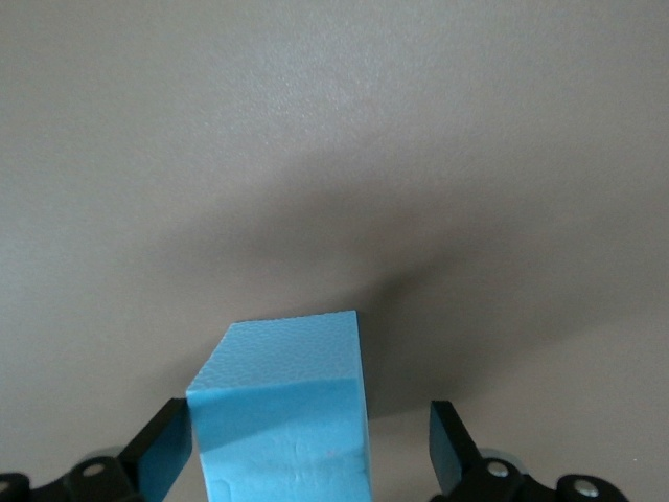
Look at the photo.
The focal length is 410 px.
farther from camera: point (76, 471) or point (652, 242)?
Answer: Point (652, 242) is deeper.
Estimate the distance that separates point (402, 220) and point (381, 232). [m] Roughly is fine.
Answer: Roughly 0.01 meters in a straight line.
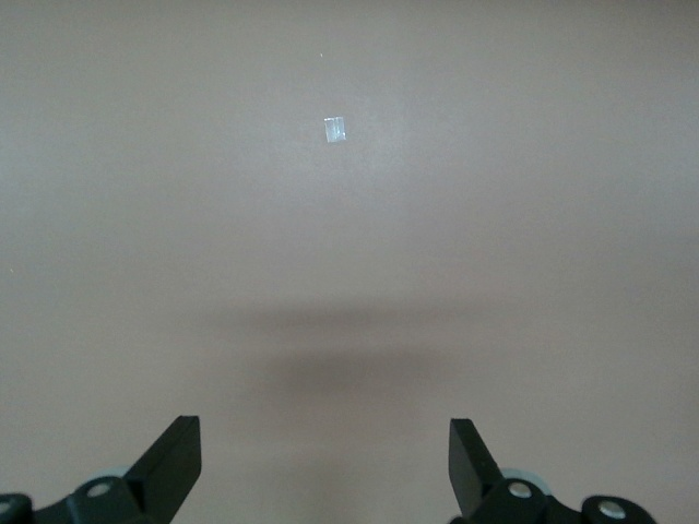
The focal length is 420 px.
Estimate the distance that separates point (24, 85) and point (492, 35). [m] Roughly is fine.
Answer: Roughly 0.59 meters in a straight line.
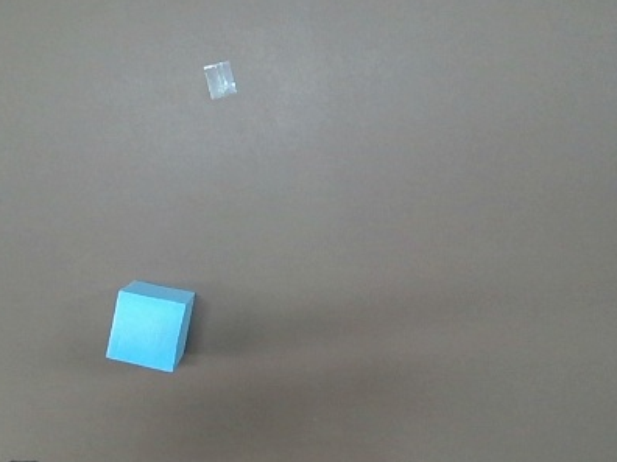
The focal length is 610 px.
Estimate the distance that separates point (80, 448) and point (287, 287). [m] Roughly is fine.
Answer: Roughly 0.26 meters in a straight line.
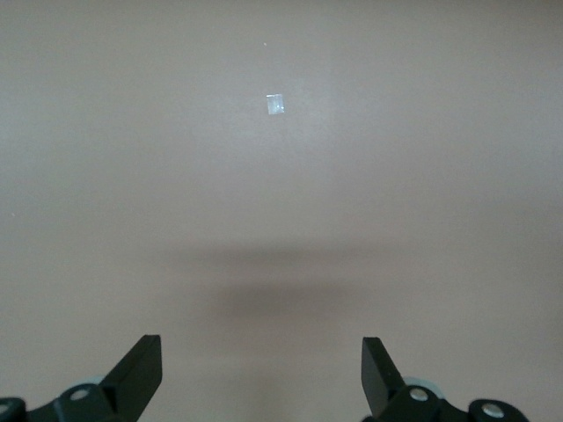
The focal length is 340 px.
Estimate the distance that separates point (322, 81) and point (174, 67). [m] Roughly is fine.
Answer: Roughly 0.23 meters in a straight line.
